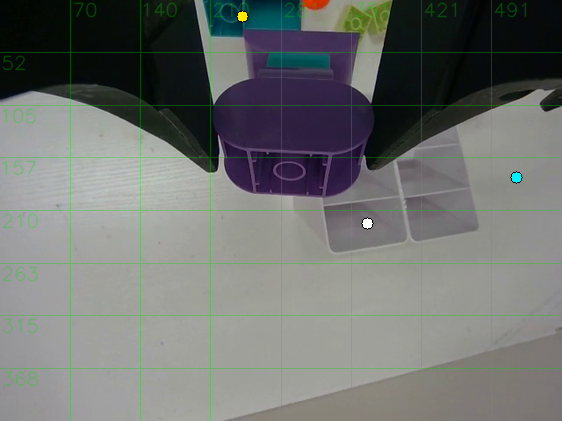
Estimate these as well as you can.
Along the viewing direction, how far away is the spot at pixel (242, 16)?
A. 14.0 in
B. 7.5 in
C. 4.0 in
B. 7.5 in
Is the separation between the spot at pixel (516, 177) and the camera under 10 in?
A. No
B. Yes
A. No
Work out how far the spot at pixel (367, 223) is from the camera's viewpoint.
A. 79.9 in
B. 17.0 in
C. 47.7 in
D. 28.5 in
B. 17.0 in
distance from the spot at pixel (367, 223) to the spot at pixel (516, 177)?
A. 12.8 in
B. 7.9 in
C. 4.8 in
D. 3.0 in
A. 12.8 in
